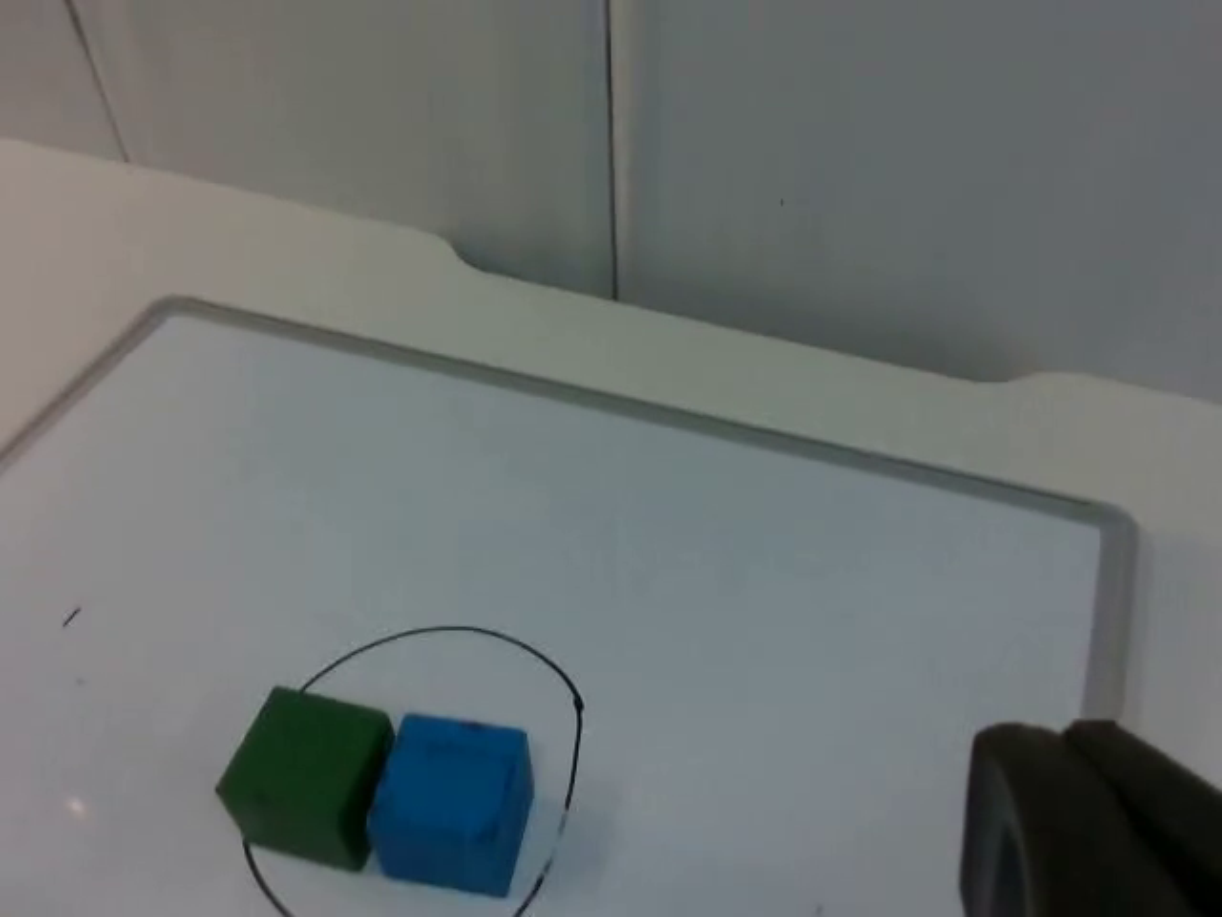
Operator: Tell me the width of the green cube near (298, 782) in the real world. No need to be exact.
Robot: 6 centimeters
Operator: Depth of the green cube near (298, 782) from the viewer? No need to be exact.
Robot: 44 centimeters
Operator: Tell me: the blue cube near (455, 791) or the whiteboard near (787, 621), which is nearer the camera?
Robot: the blue cube
